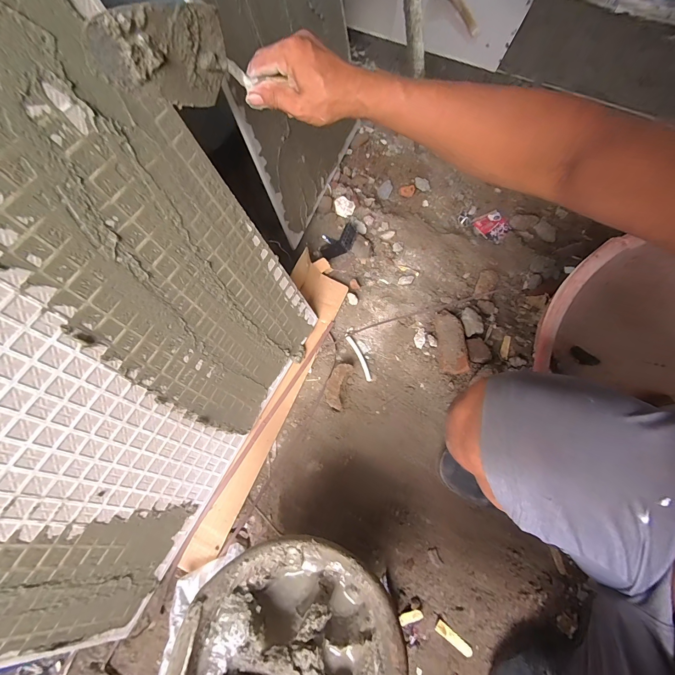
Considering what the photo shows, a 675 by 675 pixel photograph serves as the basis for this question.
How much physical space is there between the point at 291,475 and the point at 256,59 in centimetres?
58.1

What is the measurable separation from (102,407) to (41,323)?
117 millimetres

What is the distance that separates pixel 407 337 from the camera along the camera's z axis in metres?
0.687

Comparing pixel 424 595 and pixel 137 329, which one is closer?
pixel 137 329

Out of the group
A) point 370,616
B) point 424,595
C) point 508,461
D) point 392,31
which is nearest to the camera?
point 508,461

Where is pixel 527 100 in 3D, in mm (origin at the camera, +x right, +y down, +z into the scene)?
(178, -222, 301)

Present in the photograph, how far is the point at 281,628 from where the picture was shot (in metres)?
0.398

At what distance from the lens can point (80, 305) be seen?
335 millimetres

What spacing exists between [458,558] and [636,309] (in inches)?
23.38

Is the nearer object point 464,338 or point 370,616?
point 370,616

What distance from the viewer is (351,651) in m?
0.384

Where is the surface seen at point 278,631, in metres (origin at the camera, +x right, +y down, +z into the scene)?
(-0.073, 0.362, 0.395)

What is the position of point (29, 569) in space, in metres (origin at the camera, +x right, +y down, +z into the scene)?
(-0.342, 0.258, 0.356)

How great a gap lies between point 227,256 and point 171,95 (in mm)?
188

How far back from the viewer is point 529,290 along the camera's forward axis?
29.78 inches

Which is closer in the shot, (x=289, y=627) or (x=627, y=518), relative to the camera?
(x=627, y=518)

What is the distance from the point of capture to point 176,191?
386 millimetres

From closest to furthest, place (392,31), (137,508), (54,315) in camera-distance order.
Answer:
(54,315), (137,508), (392,31)

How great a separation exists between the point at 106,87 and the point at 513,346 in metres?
0.742

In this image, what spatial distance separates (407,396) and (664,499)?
0.391 metres

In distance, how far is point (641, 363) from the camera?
62.8cm

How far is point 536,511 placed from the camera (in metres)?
0.262

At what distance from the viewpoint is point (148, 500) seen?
0.458 m
